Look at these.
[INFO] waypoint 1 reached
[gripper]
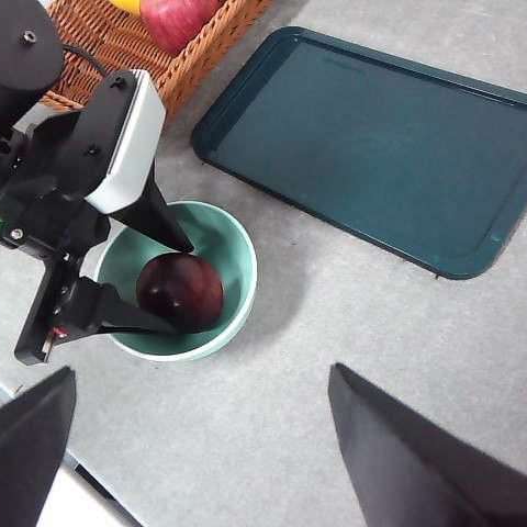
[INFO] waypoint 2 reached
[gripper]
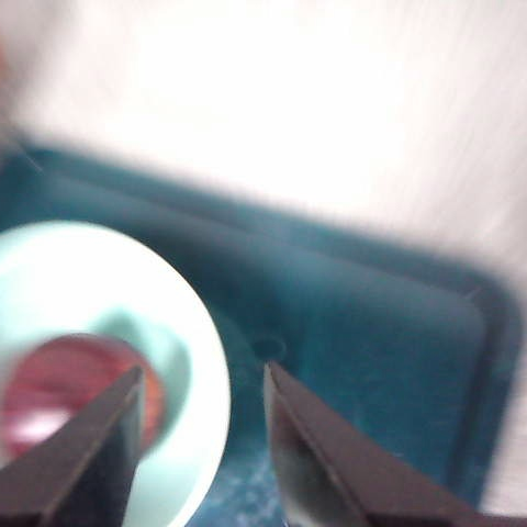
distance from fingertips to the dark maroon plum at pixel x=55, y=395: 9.5 centimeters
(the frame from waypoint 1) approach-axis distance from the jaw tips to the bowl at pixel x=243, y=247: 22.8 centimeters
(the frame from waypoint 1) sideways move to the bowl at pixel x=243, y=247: Right by 2.9 centimeters
